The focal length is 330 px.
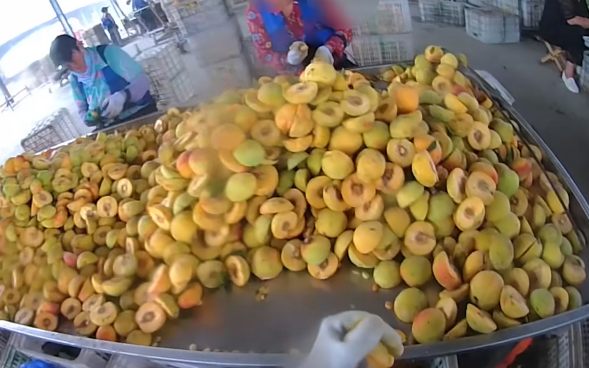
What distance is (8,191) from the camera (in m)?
0.76

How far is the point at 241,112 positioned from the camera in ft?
2.18

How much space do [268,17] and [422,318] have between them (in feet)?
4.46

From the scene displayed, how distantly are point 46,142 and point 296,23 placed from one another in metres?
1.83

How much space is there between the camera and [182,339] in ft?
1.82

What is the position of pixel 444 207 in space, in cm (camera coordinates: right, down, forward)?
(28.3, 3.7, 57.4)

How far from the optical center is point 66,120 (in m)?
1.95

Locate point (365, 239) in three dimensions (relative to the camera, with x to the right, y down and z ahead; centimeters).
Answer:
(13.1, 9.7, 58.7)

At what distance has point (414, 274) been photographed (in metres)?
0.55

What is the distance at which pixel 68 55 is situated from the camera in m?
1.23

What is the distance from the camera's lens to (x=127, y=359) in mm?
691

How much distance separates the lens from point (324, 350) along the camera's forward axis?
1.124 feet

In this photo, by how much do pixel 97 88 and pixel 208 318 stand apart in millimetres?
1438

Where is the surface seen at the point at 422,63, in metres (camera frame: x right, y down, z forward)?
(0.465, -0.421, 1.052)

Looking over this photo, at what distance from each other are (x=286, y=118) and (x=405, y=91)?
280 millimetres

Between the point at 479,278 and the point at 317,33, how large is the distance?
124.1cm

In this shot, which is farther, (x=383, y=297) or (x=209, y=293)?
(x=209, y=293)

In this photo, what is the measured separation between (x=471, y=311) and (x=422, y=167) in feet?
0.83

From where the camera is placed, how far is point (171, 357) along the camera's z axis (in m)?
0.50
